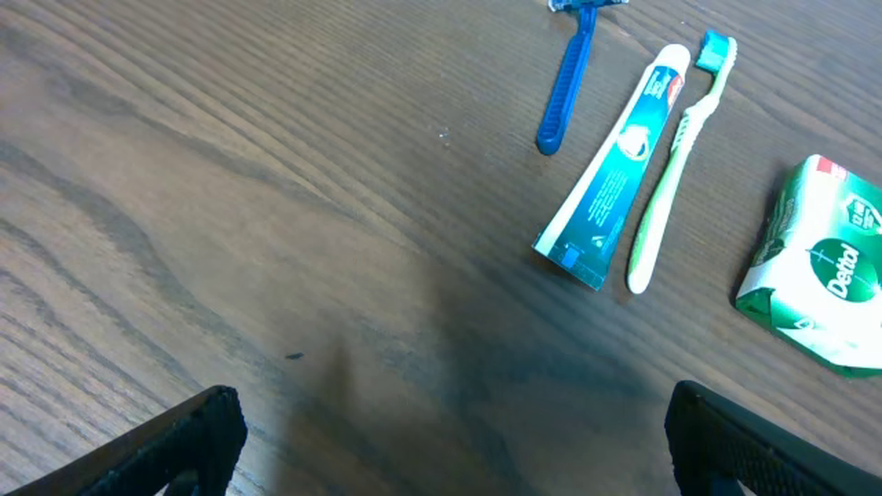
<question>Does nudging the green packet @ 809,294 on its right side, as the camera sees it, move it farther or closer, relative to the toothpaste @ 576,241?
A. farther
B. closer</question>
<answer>B</answer>
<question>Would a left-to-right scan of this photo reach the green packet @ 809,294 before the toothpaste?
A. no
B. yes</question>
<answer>A</answer>
